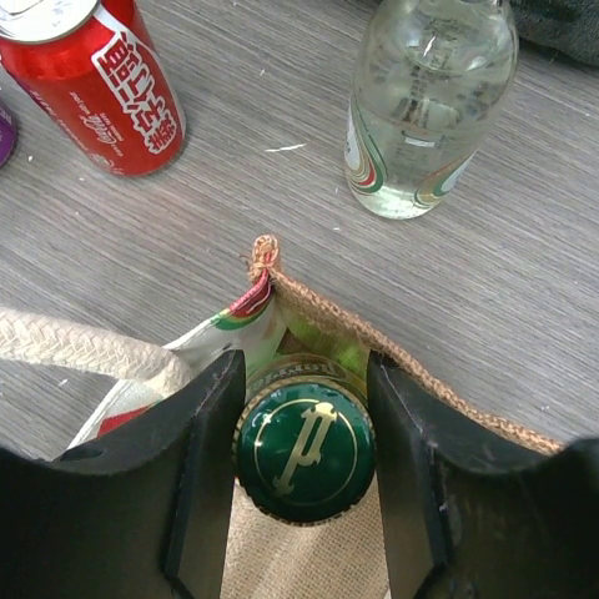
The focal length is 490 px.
Is the green cap seen at (303,443)'s width under 7 centimeters? Write 1 for yes and 0 for no. -> 1
Which has the larger distance to the camera, the green cap seen at (303,443) or the bag seen at (276,560)? Tell me briefly. -> The farther one is the bag.
Tell me how far into the scene the red can seen at (82,56) sits, measured from the camera. Tell me briefly. -> 19.8 centimeters.
